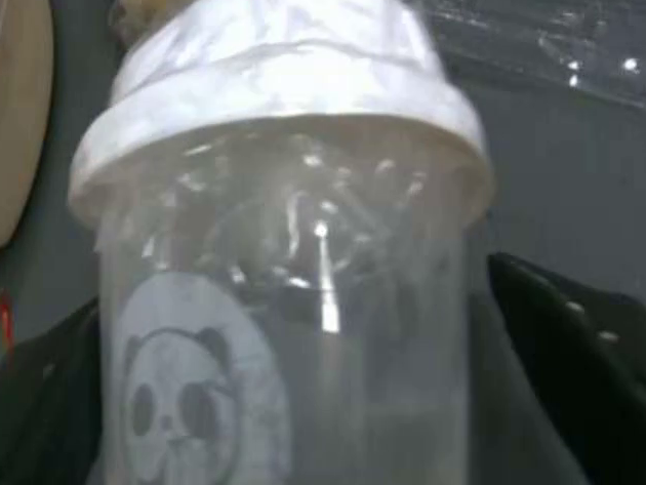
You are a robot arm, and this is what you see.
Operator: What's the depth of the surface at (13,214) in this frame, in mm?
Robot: 229 millimeters
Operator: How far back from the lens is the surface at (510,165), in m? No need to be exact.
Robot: 0.15 meters
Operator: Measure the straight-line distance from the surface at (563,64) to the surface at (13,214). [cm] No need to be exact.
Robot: 24 centimeters
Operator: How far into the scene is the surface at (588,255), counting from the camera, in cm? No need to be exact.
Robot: 14 centimeters
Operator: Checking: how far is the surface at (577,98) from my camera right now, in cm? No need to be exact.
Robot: 15 centimeters
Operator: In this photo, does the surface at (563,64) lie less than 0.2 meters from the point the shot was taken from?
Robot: yes
